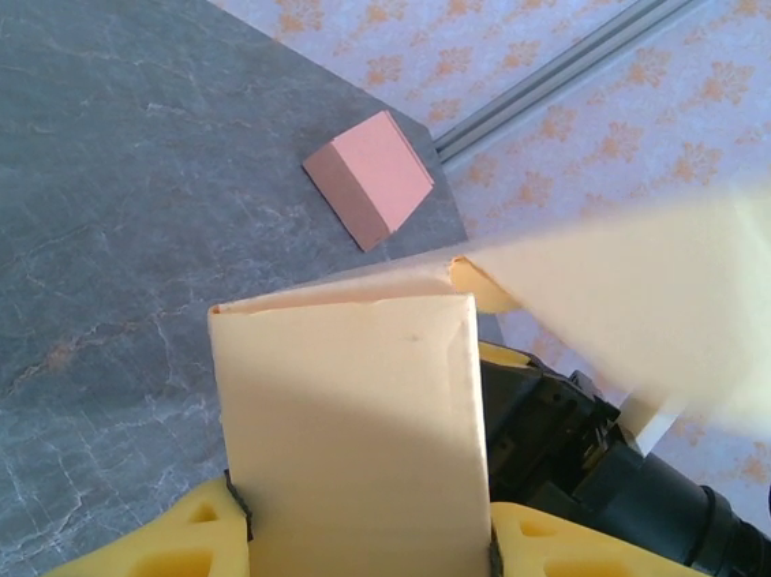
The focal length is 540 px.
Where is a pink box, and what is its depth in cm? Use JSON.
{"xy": [369, 173], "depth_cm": 51.3}
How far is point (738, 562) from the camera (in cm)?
17.9
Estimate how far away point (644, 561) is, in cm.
6.8
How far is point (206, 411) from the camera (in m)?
0.332
